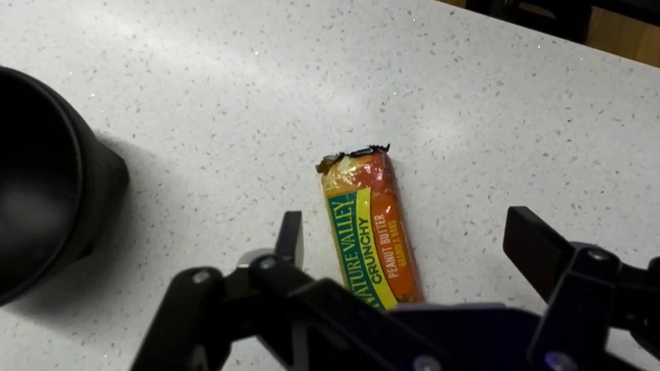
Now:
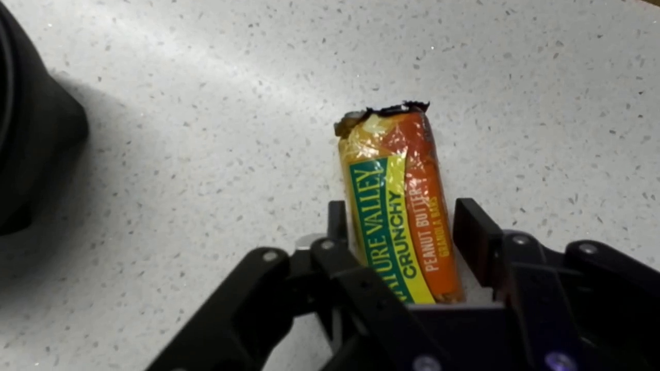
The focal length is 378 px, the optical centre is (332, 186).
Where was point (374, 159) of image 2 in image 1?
[346, 193]
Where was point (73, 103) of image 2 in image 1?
[116, 158]
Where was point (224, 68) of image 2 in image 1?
[229, 121]
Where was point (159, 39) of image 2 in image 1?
[177, 101]
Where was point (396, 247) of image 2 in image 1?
[365, 260]
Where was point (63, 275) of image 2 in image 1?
[119, 289]
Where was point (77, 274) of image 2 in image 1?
[129, 288]
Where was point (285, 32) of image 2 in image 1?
[275, 88]
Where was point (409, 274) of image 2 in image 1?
[376, 280]
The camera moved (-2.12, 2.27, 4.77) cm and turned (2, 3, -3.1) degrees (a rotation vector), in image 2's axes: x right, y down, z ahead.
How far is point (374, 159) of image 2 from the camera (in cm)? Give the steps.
In image 1: (346, 193)
Lens distortion: small
With the camera's turn undone = (346, 193) rotated by (-2, -3, 3.1) degrees = (325, 206)
Parallax in x = 325 − 374 = -49 px
Pixels from centre = 325 − 332 = -7 px
Depth = (focal length × move right − pixels from centre × move ahead) ÷ parallax = (378 × (-2.12) − (-7) × 4.77) ÷ (-49) = (-801.36 − (-33.39)) ÷ (-49) = -767.97 ÷ (-49) = 15.7 cm
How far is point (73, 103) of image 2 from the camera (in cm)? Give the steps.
In image 1: (116, 158)
Lens distortion: small
With the camera's turn undone = (116, 158) rotated by (-2, -3, 3.1) degrees = (91, 158)
Parallax in y = 158 − 103 = 55 px
Pixels from centre = 158 − 186 = -28 px
Depth = (focal length × move down − pixels from centre × move ahead) ÷ parallax = (378 × 2.27 − (-28) × 4.77) ÷ 55 = (858.06 − (-133.56)) ÷ 55 = 991.62 ÷ 55 = 18.0 cm
